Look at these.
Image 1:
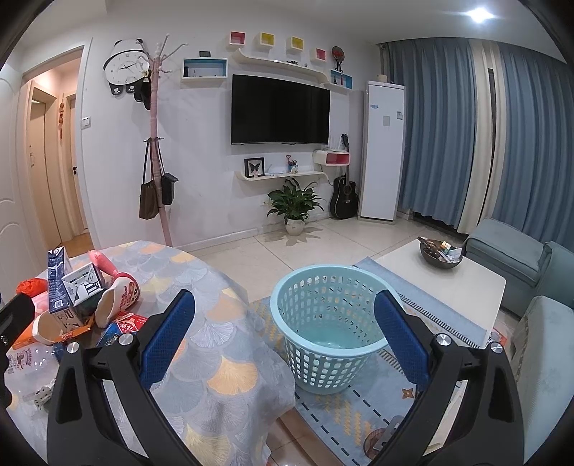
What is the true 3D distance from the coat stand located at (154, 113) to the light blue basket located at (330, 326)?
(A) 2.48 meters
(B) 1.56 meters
B

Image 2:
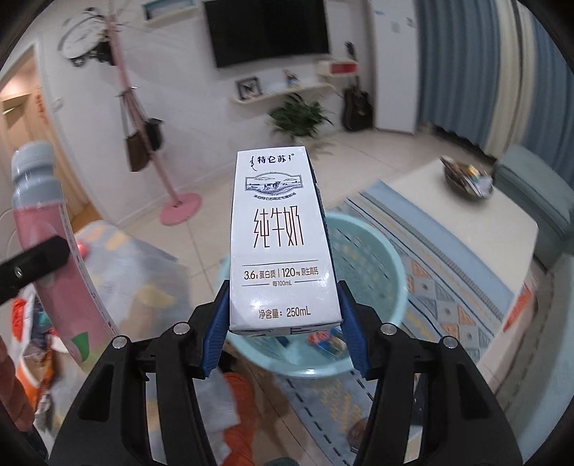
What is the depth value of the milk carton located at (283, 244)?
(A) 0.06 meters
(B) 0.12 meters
B

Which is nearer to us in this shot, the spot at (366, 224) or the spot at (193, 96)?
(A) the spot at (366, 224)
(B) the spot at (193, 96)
A

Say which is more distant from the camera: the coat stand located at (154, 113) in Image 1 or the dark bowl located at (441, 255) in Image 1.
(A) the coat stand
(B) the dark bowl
A

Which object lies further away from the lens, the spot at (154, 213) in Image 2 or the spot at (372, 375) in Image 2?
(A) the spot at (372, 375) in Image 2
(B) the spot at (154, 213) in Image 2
B

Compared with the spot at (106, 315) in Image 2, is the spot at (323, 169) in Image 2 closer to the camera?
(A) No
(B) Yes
A

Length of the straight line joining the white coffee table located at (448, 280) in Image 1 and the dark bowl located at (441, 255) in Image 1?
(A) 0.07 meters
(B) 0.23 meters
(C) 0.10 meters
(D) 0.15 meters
D

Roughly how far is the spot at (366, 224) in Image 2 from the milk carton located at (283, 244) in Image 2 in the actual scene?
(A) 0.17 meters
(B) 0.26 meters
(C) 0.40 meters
B

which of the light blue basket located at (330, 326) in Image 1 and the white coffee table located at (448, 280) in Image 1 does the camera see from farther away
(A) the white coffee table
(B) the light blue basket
A

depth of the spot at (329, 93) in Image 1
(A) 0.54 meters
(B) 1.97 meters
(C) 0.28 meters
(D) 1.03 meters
B

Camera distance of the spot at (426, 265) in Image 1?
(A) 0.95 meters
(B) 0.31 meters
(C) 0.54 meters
A

